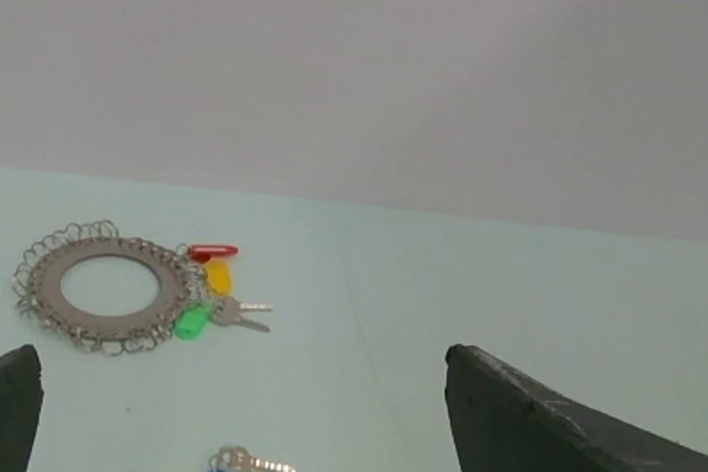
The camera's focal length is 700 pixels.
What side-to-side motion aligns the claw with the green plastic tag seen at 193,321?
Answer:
Left: 1.8 inches
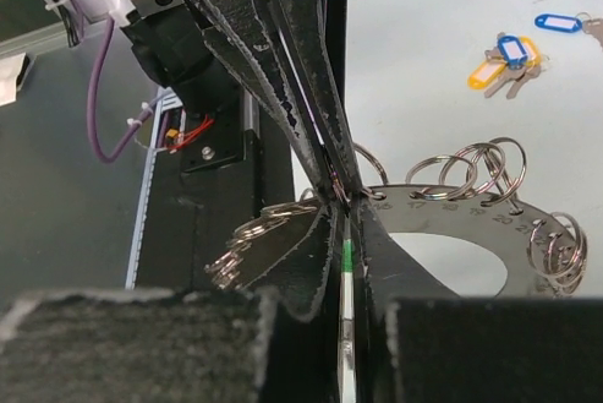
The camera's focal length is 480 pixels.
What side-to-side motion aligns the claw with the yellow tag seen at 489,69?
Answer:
Right: 5.6 inches
